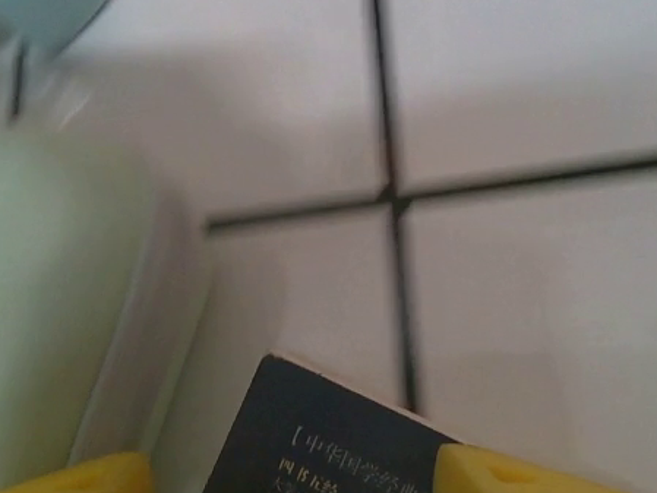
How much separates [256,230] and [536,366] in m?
0.061

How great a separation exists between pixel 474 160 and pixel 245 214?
0.049 meters

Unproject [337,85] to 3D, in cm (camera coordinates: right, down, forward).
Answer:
(0.2, -3.5, 12.9)

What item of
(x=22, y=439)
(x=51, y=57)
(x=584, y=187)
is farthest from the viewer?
(x=51, y=57)

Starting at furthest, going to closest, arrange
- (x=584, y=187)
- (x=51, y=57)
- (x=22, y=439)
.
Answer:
1. (x=51, y=57)
2. (x=584, y=187)
3. (x=22, y=439)

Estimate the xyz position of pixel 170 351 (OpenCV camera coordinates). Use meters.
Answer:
(-0.032, 0.021, 0.114)

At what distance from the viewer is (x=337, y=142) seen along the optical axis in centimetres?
12.6

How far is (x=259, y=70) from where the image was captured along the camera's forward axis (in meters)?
0.135

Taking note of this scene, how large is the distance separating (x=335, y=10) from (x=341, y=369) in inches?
3.18

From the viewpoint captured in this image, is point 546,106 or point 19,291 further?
point 546,106

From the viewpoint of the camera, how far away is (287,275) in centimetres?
12.0

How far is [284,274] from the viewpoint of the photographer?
121 mm

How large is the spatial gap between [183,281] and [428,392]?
2.09 inches

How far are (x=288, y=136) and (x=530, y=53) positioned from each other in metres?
0.052

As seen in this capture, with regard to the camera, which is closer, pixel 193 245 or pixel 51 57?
pixel 193 245

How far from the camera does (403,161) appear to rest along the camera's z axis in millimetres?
121

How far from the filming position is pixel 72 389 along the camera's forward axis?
90mm

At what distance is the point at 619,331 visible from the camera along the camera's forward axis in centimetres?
10.3

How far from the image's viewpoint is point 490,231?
11.3 cm

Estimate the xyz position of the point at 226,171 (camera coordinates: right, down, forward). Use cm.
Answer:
(-2.3, -1.7, 13.1)

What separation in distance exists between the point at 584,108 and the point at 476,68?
0.074 ft

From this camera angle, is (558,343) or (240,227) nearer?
(558,343)

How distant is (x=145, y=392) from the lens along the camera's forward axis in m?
0.108
